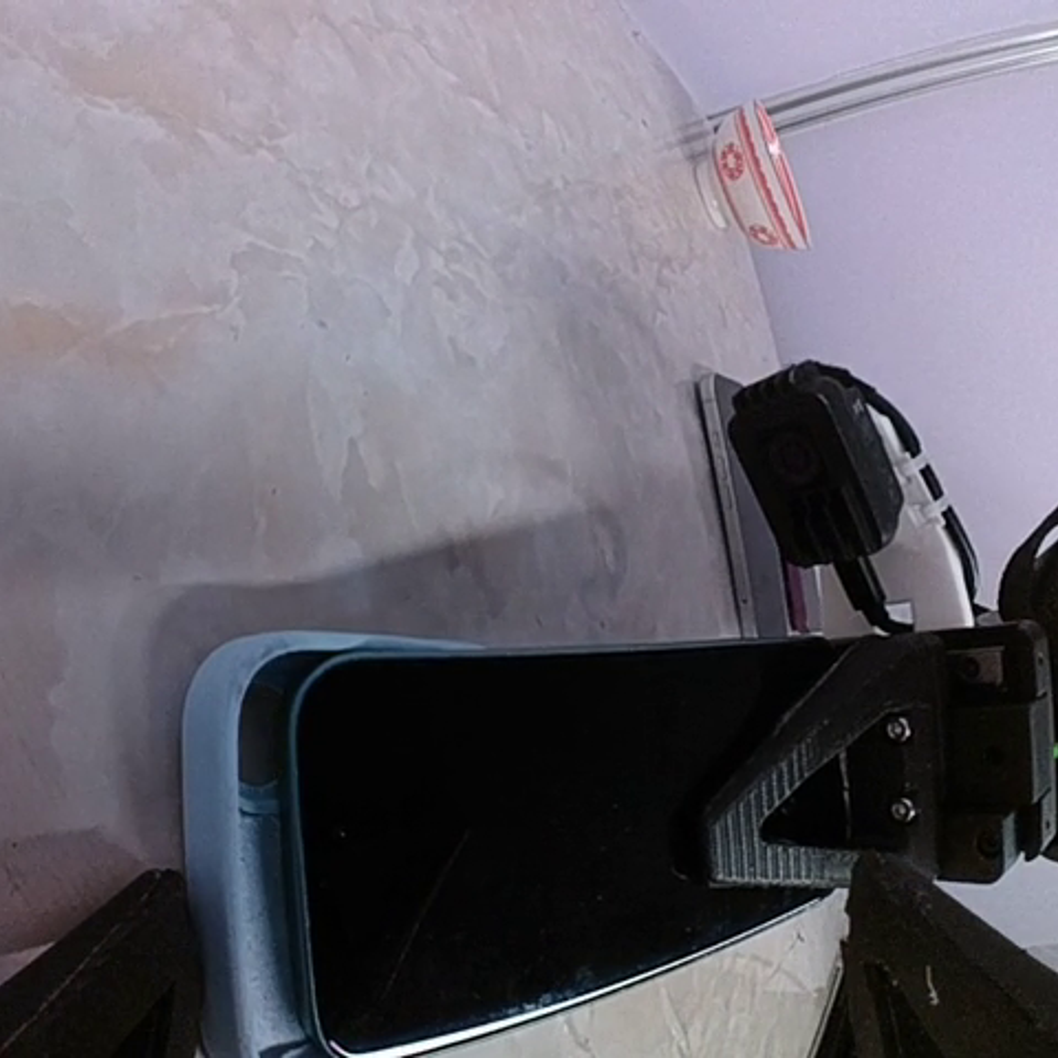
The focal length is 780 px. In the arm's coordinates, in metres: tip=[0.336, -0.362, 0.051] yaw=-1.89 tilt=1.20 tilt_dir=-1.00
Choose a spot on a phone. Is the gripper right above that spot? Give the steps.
Phone: at (494, 832)
Going straight down, the gripper lands at: (358, 901)
Offset right in the image ≈ 0.022 m
Offset up in the image ≈ 0.011 m
Image right, in the arm's axes = (cos(yaw), sin(yaw)) = (cos(-1.89), sin(-1.89)) = (-0.314, -0.949)
Image up, in the arm's axes = (-sin(yaw), cos(yaw)) = (0.949, -0.314)
Move = offset right × image right + offset up × image up = 0.022 × (-0.314, -0.949) + 0.011 × (0.949, -0.314) = (0.004, -0.024) m
New position = tip + move = (0.336, -0.362) + (0.004, -0.024) = (0.340, -0.386) m
Distance to move = √(0.004² + (-0.024)²) = 0.024 m
Lined up (within 0.02 m)? 0.024 ≥ 0.02, so no
